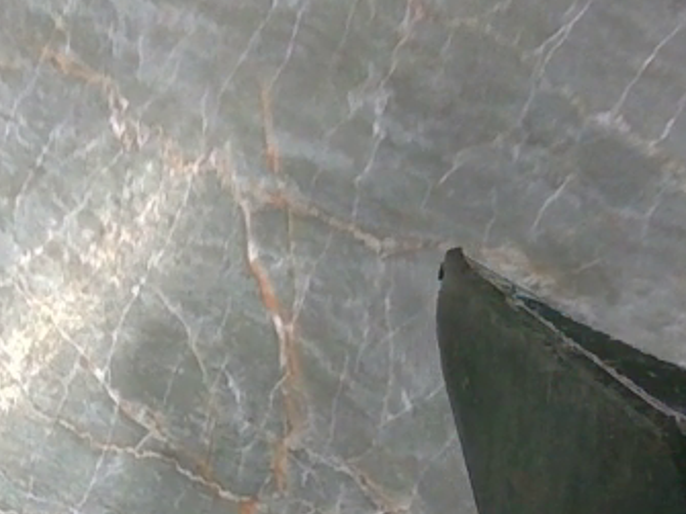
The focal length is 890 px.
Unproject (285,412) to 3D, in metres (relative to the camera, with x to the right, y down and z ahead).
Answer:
(-0.014, 0.034, 0.201)

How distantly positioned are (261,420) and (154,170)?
0.208 ft

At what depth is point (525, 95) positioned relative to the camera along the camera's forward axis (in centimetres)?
21.0

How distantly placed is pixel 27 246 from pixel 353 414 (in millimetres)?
86

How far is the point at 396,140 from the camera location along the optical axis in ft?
0.686

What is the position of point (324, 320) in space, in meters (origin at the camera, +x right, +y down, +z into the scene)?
(-0.005, 0.014, 0.204)

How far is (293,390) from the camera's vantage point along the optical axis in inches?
7.93

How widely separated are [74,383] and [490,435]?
4.35 inches

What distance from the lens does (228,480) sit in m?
0.199

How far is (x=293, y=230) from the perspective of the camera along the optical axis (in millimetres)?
206

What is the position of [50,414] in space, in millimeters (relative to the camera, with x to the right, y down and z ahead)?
(-68, 37, 201)

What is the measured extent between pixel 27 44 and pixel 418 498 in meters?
0.143

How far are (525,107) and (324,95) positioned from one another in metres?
0.046

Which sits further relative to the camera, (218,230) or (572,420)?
(218,230)

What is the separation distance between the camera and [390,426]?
0.656 ft

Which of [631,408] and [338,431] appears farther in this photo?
[338,431]

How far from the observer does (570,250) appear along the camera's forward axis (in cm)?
20.5

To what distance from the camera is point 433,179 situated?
0.208 metres

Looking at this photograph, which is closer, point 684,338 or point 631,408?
point 631,408

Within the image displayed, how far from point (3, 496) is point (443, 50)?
146 mm

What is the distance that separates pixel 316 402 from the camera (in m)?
0.201
